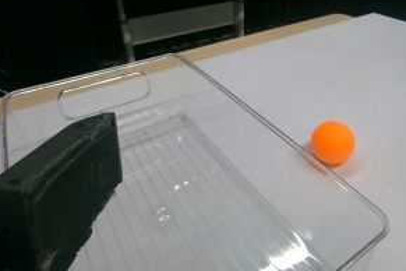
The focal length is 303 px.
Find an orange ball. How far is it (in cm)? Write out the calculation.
Position in the image: (332, 144)
Edge pixels: (317, 126), (349, 158)
Size in the image = sqrt((349 - 317)**2 + (158 - 126)**2) = 45 px
True size ~ 4.1 cm
Depth = focal length * true size / size in the image = 303 * 4.1 / 45 = 27.6 cm
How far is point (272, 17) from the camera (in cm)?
233.8
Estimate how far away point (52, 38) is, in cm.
125.4
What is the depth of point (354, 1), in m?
0.983
